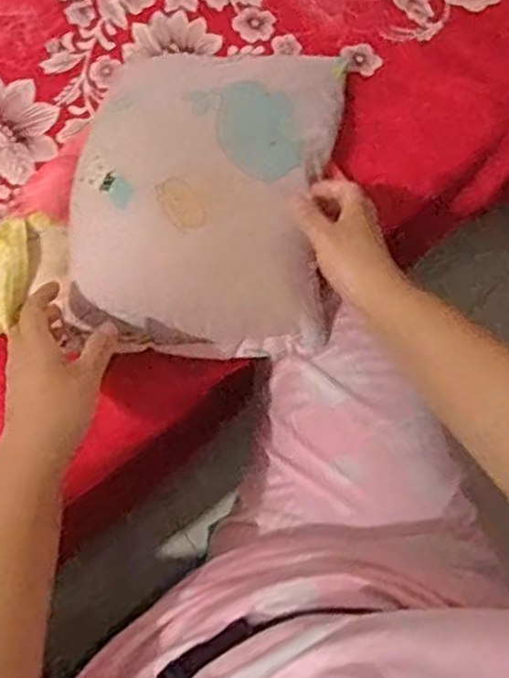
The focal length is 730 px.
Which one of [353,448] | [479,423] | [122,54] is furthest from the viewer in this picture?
[122,54]

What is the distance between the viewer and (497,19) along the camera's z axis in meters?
0.76

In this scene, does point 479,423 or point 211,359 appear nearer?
point 479,423

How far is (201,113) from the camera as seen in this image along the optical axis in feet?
2.06

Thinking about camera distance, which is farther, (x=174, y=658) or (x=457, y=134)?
(x=457, y=134)

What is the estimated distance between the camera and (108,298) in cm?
58.2

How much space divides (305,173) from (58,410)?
304 millimetres

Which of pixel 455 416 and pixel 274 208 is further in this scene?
pixel 274 208

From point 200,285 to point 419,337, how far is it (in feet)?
0.58

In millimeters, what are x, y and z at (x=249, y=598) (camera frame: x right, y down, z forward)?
(-5, 149, 475)

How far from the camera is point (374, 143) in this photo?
718 millimetres

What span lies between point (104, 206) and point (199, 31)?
27.1cm

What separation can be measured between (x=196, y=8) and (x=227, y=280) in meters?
0.34

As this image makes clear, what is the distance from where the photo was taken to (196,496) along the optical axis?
3.425 feet

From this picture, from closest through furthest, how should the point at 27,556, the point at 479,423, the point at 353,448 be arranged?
the point at 27,556, the point at 479,423, the point at 353,448

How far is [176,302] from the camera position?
1.957 feet

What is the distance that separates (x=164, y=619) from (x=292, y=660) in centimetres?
14.1

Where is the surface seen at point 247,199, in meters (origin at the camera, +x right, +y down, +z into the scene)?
(-0.006, -0.120, 0.609)

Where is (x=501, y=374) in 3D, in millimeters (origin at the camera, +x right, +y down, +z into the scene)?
(159, 19, 502)

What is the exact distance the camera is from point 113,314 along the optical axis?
23.21 inches

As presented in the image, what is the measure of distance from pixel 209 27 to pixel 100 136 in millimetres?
213

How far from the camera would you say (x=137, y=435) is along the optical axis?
2.095 ft

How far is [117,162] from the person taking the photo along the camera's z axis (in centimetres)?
59.7
